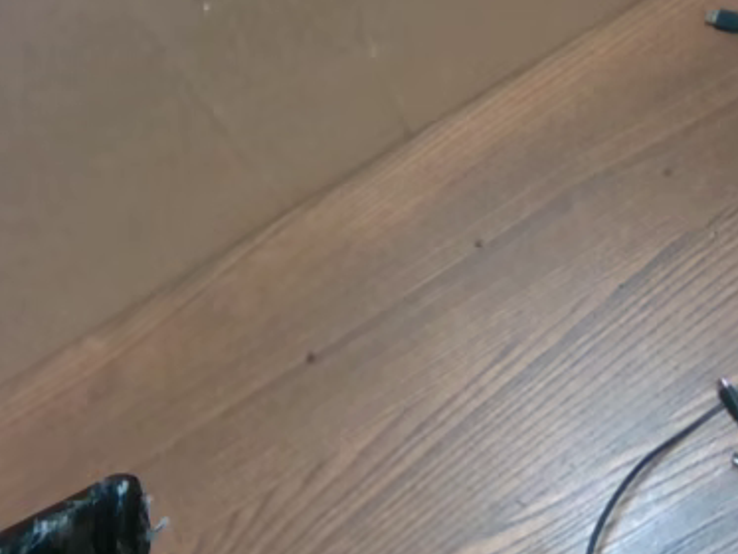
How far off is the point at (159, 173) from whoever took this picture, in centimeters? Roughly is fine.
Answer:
Approximately 60 centimeters.
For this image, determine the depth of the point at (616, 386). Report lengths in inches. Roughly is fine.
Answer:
Approximately 19 inches.
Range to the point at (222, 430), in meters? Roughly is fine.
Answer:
Approximately 0.59 meters.
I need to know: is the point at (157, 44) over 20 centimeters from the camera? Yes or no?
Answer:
Yes.
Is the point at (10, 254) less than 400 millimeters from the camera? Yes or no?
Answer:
No.
